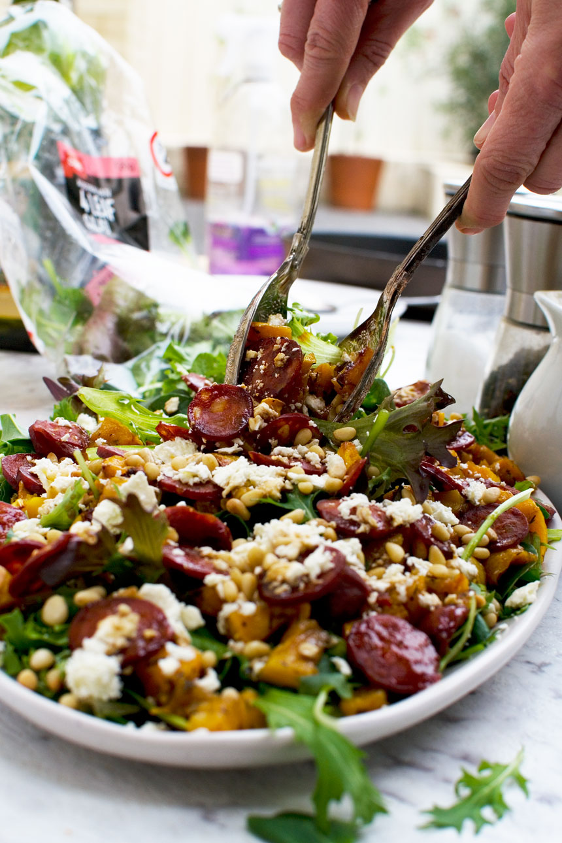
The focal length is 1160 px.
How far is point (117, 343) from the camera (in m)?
0.629
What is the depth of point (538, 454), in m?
0.524
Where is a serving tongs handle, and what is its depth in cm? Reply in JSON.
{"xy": [293, 259], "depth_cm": 52.9}
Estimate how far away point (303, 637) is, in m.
0.383
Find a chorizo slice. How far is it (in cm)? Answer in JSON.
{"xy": [142, 633], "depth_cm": 36.7}
